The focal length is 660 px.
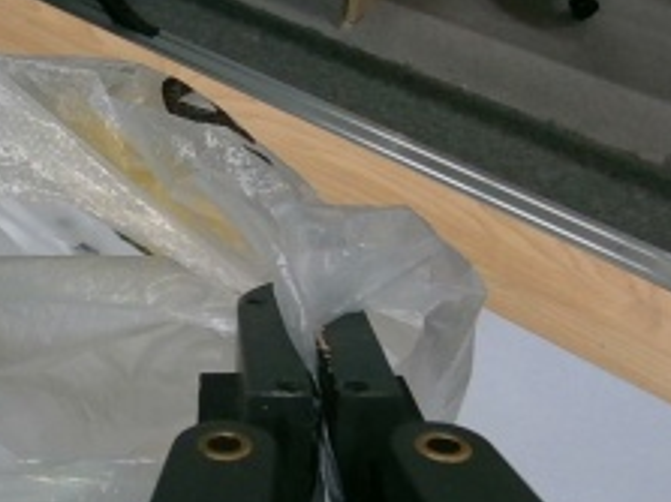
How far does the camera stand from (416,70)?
4.881 feet

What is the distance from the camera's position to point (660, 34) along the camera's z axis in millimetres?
1635

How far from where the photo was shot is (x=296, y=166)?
49.7 cm

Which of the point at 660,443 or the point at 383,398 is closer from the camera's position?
the point at 383,398

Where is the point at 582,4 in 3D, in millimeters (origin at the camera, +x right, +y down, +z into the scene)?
(555, -565, 1630)

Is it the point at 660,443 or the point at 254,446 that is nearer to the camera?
the point at 254,446

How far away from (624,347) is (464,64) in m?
1.174

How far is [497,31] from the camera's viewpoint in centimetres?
159.3

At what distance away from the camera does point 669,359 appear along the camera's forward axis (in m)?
0.436

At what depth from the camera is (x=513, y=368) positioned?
0.396m

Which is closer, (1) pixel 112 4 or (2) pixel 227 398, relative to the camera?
(2) pixel 227 398

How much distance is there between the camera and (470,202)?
497mm

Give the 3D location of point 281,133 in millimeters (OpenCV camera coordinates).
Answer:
(-44, -92, 518)

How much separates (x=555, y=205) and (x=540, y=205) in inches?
1.19

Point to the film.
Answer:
(46, 290)

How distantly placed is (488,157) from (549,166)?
0.114m

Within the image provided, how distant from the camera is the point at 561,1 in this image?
1.681 meters

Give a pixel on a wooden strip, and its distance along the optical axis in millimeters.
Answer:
(549,244), 481 millimeters

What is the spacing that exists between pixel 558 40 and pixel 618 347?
4.295 feet
